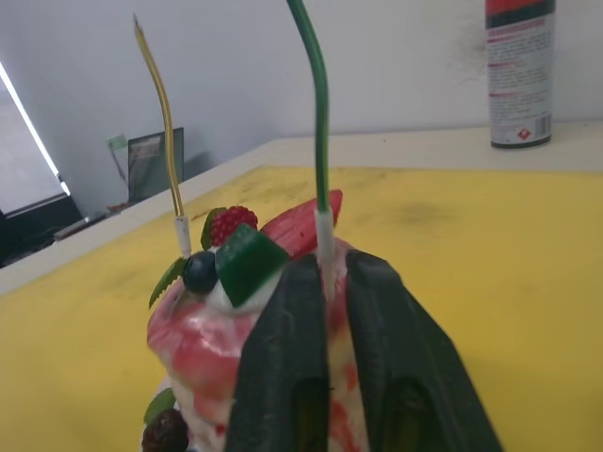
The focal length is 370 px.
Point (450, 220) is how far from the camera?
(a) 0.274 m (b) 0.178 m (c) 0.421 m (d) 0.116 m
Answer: a
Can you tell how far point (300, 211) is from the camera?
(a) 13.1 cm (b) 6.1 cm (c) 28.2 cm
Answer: a
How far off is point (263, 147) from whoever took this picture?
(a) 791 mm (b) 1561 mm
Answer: a
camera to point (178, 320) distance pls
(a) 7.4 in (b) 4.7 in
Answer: b
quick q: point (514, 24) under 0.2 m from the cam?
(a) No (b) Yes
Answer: a
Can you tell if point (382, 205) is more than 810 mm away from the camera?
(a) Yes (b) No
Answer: b
